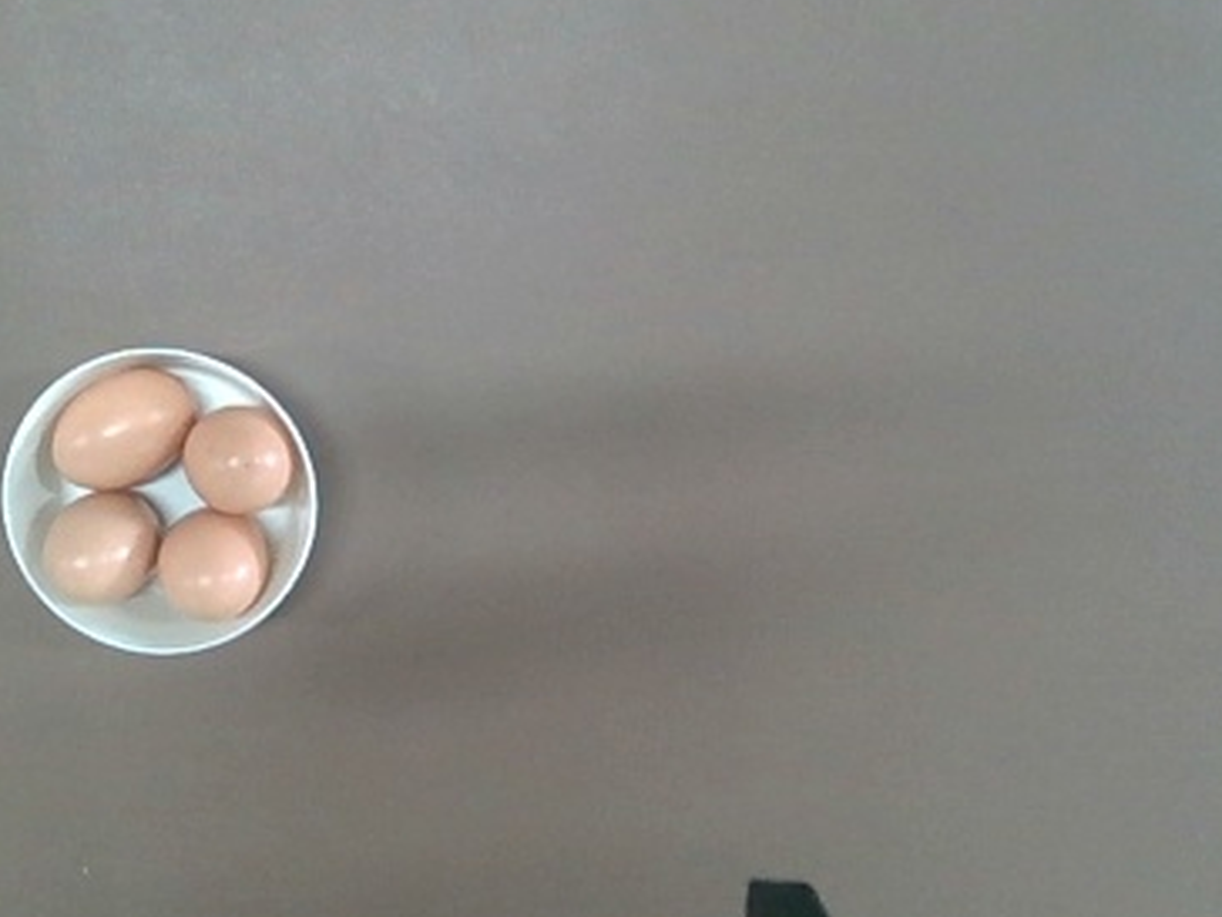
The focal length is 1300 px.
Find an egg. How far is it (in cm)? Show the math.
Position in the image: (122, 431)
Edges: (59, 462), (188, 397)
Size in the image = √((188 - 59)² + (462 - 397)²) = 144 px
Physical size ≈ 5.5 cm
Depth = focal length × physical size / size in the image = 1300 × 5.5 / 144 = 49.7 cm
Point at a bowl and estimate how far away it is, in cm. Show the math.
Position in the image: (142, 623)
Edges: (1, 502), (317, 502)
Size in the image = 317 - 1 = 316 px
Physical size ≈ 12.2 cm
Depth = focal length × physical size / size in the image = 1300 × 12.2 / 316 = 50.2 cm
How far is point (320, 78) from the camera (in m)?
0.52
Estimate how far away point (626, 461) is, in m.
0.55
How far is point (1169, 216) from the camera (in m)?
0.54
